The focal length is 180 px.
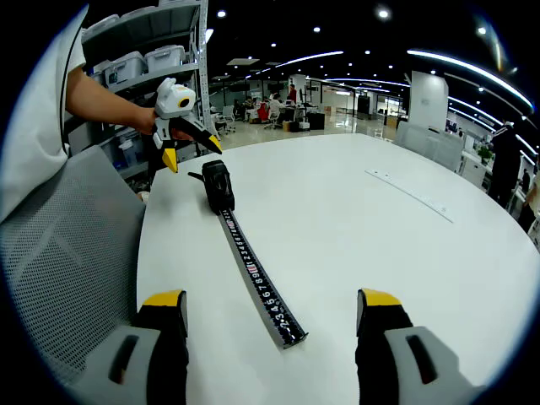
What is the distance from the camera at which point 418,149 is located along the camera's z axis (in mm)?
744

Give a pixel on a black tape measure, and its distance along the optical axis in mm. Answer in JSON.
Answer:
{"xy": [218, 185], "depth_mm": 295}

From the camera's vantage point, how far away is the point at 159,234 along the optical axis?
10.63 inches

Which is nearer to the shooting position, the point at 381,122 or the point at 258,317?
the point at 258,317

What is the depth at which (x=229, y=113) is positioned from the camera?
4632 mm

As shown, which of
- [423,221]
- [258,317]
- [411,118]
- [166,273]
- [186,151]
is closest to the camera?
[258,317]

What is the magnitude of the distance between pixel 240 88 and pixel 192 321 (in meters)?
6.674

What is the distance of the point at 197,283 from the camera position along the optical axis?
0.194 m

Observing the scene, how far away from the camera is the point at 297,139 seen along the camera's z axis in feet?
2.528

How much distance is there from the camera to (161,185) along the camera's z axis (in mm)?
444

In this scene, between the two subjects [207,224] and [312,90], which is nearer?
[207,224]

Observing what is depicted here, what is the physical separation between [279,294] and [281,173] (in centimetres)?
32.5

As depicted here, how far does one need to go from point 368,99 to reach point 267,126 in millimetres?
3797

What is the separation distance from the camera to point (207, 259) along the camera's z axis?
0.228 m

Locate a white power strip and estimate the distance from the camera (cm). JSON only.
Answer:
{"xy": [411, 194], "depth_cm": 35.4}

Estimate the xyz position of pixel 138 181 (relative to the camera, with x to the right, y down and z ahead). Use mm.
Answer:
(-1060, -217, 1103)

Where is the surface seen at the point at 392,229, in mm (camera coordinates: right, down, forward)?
(207, 34, 259)

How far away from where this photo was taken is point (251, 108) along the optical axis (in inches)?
205.44

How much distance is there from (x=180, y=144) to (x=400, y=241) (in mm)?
1182
